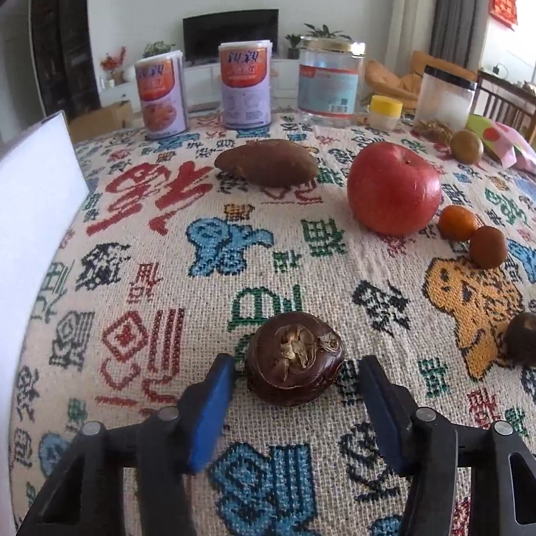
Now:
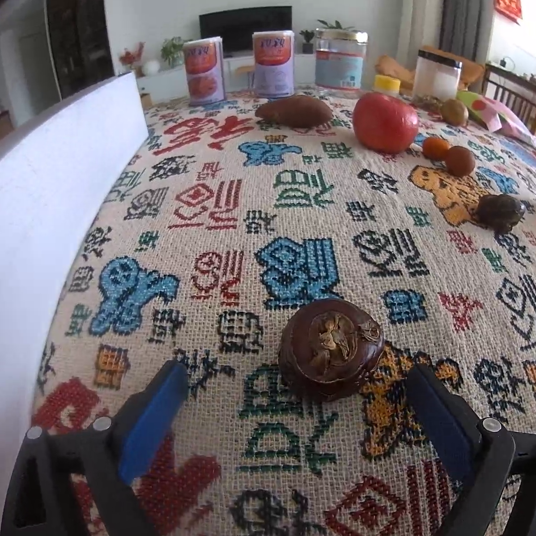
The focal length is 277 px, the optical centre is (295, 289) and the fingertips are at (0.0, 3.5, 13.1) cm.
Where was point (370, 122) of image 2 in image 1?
[374, 193]
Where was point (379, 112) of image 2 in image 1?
[390, 181]
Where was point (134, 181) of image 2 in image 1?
[60, 285]
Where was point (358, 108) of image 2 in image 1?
[356, 166]
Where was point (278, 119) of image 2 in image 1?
[244, 174]
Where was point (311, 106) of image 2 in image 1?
[290, 157]
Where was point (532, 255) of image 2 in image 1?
out of view
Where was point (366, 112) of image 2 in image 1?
[369, 176]
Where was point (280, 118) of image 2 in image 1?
[247, 174]
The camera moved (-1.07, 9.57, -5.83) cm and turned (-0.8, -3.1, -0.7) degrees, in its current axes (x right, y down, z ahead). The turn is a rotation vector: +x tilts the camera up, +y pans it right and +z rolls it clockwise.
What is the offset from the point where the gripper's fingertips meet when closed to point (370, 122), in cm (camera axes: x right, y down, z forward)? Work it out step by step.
Match in image 1: (374, 193)
Lens distortion: too large to triangulate
Estimated depth ≈ 21.5 cm
Right of the camera ≈ 6.9 cm
Down from the camera ≈ -15.4 cm
Offset = (right, down, depth) - fingertips = (6.9, -15.4, 21.5) - (0.0, 3.5, 13.1) = (6.9, -18.9, 8.4) cm
Would the fingertips close on that exact spot? no
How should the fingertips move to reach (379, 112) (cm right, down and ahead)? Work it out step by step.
Match in image 1: (390, 181)
Lens distortion: too large to triangulate
Estimated depth ≈ 20.6 cm
Right of the camera ≈ 7.7 cm
Down from the camera ≈ -16.1 cm
Offset = (right, down, depth) - fingertips = (7.7, -16.1, 20.6) - (0.0, 3.5, 13.1) = (7.7, -19.6, 7.5) cm
Would the fingertips close on that exact spot? no
